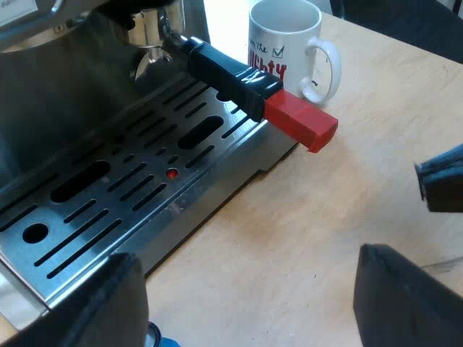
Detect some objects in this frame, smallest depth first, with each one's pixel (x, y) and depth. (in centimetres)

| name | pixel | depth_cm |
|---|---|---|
| black plastic part | [440, 178] | 21.3 |
| black and red portafilter | [262, 95] | 28.5 |
| black plastic part | [249, 87] | 29.1 |
| silver espresso machine | [108, 146] | 40.2 |
| white mug | [283, 37] | 46.4 |

